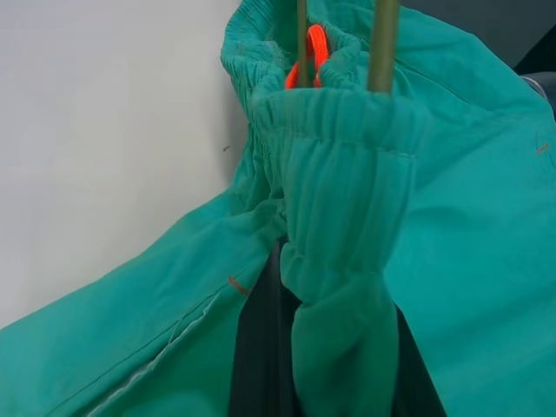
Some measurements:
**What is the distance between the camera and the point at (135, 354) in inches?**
4.1 inches

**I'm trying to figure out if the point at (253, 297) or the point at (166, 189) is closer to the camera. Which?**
the point at (253, 297)

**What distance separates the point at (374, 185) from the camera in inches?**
2.2 inches

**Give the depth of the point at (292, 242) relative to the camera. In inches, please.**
2.6 inches

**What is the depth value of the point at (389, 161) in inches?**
2.2 inches

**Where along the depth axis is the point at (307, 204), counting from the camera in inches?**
2.4 inches

